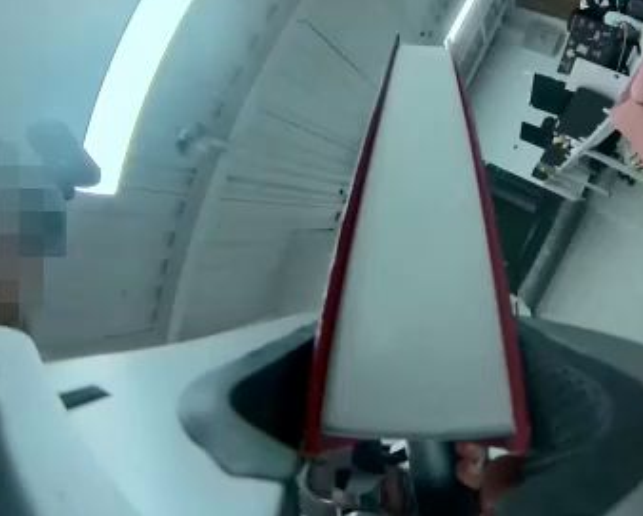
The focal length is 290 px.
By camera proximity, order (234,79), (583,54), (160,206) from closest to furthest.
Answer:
(583,54), (234,79), (160,206)

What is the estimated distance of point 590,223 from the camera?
2.404 m

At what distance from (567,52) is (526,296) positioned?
3.606 meters

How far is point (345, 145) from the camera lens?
9.303 ft

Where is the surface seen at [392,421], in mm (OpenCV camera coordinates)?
(15, 40, 68)

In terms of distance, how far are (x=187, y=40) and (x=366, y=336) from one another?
1.807 metres

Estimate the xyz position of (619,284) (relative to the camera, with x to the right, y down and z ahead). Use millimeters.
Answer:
(2212, 396, 1507)

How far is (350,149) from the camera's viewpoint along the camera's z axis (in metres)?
2.945

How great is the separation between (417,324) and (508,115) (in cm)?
464.1

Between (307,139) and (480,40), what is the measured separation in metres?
3.373

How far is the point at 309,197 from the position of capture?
2.915m

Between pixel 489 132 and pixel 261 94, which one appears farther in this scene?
pixel 489 132

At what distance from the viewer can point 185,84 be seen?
4.730 ft

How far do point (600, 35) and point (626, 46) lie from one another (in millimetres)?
194

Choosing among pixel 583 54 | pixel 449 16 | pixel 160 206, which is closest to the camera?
pixel 583 54

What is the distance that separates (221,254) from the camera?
248.8cm

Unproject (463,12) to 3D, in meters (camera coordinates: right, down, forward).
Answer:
(1.384, -2.632, 2.074)

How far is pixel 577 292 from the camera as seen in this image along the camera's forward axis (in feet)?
7.352

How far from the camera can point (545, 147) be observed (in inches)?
83.41

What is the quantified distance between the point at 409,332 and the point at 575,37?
1.722 metres

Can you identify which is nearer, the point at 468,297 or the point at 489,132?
the point at 468,297

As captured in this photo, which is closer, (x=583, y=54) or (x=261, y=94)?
(x=583, y=54)

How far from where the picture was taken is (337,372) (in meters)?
0.077
